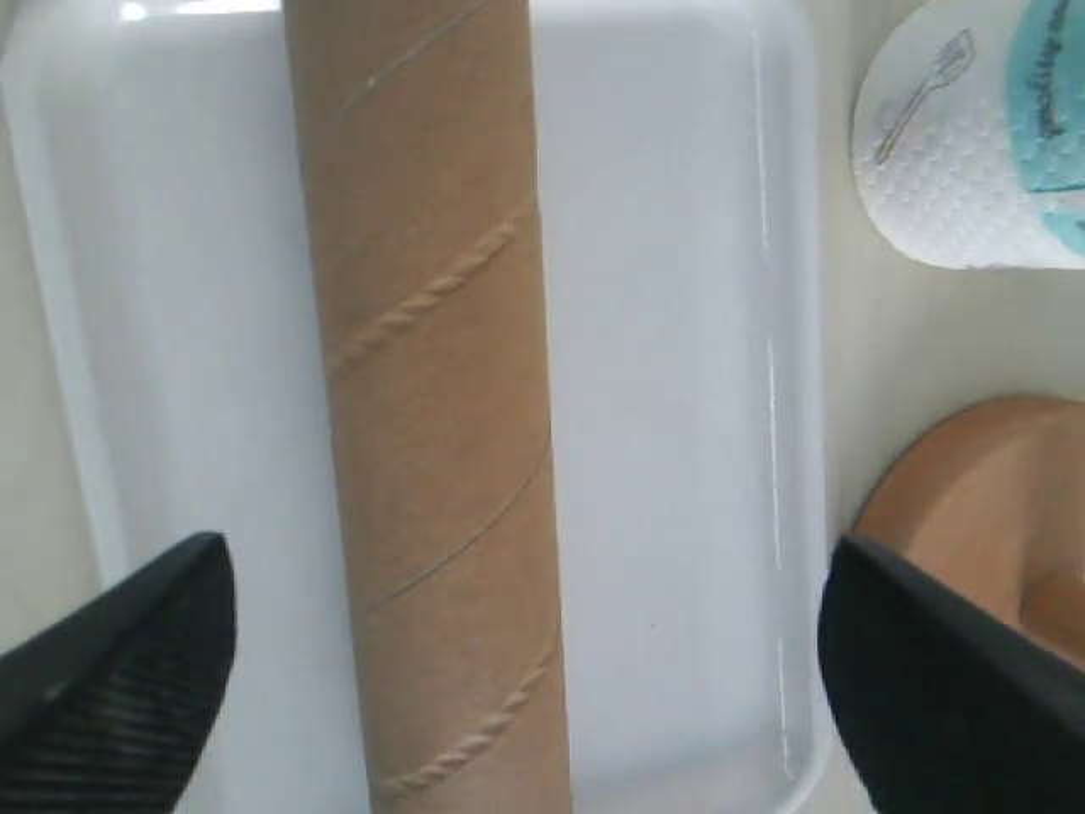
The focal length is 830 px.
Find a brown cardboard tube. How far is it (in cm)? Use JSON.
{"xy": [433, 390], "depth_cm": 16.4}
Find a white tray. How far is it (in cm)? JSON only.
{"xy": [678, 340], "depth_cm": 24.1}
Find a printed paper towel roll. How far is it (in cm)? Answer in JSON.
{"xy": [975, 138], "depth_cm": 19.8}
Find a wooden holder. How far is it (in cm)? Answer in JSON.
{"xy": [984, 511], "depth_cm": 25.2}
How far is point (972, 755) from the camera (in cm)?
8.5
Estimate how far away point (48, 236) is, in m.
0.20
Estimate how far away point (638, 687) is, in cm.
25.5
